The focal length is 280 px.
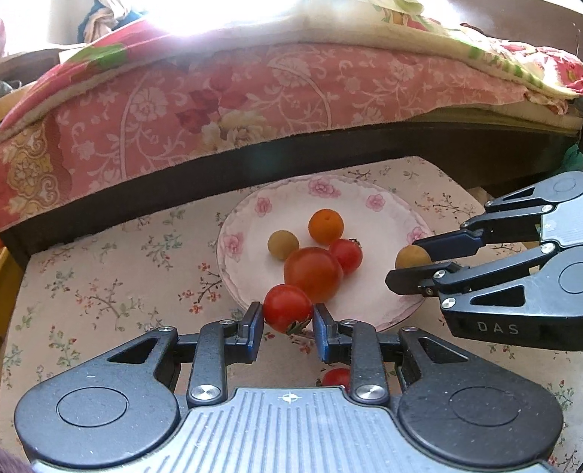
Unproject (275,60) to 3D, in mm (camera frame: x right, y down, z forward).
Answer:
(-18, -204, 277)

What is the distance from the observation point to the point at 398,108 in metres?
0.34

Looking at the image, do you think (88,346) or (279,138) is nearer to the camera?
(88,346)

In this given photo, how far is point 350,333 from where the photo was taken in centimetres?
10.7

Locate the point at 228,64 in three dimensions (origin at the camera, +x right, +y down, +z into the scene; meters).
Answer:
(-0.069, -0.191, 0.263)

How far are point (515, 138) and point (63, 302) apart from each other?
0.88m

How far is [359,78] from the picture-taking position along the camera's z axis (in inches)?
12.23

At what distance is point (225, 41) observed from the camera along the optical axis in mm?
242

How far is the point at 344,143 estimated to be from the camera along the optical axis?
34.6cm

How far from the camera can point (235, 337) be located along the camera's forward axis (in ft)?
0.35

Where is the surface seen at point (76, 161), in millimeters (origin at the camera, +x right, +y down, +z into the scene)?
(-247, -88, 244)

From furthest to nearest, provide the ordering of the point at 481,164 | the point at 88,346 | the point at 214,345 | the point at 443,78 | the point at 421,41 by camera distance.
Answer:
1. the point at 481,164
2. the point at 443,78
3. the point at 421,41
4. the point at 88,346
5. the point at 214,345

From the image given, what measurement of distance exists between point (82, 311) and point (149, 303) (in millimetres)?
76

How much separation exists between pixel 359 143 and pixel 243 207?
19.2 cm

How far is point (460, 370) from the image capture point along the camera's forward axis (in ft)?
0.19

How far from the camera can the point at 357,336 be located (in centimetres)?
9.6

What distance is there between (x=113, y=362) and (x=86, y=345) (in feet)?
0.59

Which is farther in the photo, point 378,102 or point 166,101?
point 378,102

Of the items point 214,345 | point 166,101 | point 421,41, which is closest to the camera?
point 214,345

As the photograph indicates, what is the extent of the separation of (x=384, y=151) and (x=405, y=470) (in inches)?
15.57

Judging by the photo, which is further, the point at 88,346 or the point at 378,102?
the point at 378,102

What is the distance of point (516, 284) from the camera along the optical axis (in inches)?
3.43

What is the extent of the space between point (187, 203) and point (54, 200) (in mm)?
171
